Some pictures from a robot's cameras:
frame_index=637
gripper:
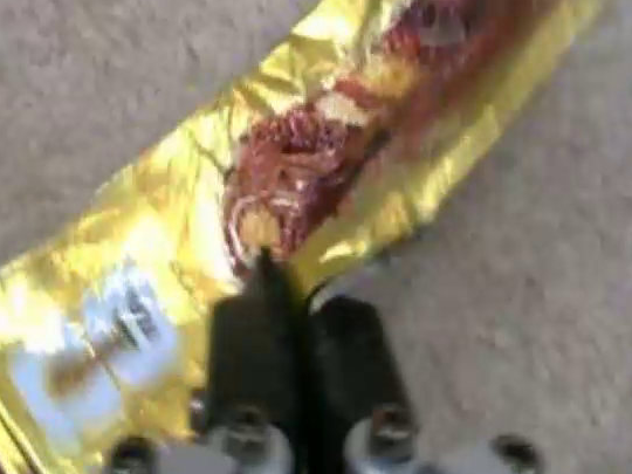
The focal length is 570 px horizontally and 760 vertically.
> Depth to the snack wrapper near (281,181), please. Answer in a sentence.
The image puts the snack wrapper near (281,181) at a depth of 5.3 inches.
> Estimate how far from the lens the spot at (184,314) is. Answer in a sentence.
The z-distance from the camera to the spot at (184,314) is 4.7 inches.
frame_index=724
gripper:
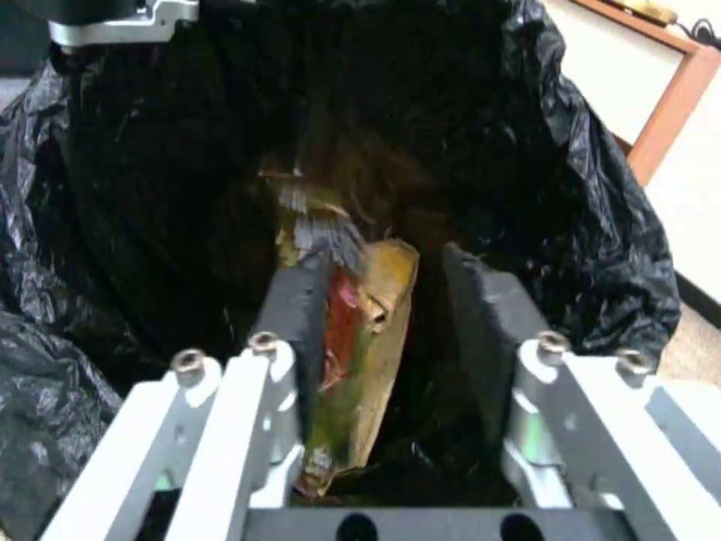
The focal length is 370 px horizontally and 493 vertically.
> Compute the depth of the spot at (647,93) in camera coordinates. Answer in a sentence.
The distance between the lens and the spot at (647,93) is 30.3 inches.
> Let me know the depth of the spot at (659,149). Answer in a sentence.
Seen from the camera, the spot at (659,149) lies at a depth of 35.8 inches.
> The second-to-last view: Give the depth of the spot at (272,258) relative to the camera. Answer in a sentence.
Along the camera's viewing axis, the spot at (272,258) is 5.0 inches out.
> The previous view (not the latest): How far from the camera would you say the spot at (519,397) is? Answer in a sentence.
The distance between the lens and the spot at (519,397) is 5.1 inches.
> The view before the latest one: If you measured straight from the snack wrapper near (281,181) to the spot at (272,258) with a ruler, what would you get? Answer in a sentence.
The distance from the snack wrapper near (281,181) to the spot at (272,258) is 0.6 inches.
